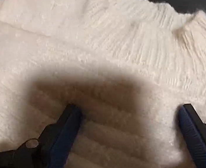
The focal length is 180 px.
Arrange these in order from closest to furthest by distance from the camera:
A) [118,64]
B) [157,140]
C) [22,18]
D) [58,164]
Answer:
1. [58,164]
2. [157,140]
3. [118,64]
4. [22,18]

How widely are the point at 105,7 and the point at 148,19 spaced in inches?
1.72

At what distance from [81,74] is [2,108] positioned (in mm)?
67

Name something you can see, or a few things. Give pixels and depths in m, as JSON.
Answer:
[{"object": "cream sweater", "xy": [148, 53], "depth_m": 0.139}]

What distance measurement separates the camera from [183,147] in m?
0.097

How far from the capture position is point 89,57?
0.454 ft

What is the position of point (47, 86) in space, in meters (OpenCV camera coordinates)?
(-0.041, 0.002, 0.129)

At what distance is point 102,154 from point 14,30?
14.1 centimetres

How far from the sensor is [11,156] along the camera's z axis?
76 millimetres

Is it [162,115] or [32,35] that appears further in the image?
[32,35]

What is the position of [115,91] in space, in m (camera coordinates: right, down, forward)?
(0.008, 0.005, 0.121)

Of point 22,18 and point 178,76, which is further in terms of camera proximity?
point 22,18

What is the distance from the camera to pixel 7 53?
0.480 feet

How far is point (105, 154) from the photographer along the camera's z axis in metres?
0.102

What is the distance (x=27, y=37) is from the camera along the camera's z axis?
15.5cm

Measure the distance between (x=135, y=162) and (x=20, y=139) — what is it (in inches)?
2.93

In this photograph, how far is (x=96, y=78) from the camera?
127 mm

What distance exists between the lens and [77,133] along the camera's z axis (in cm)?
11.0
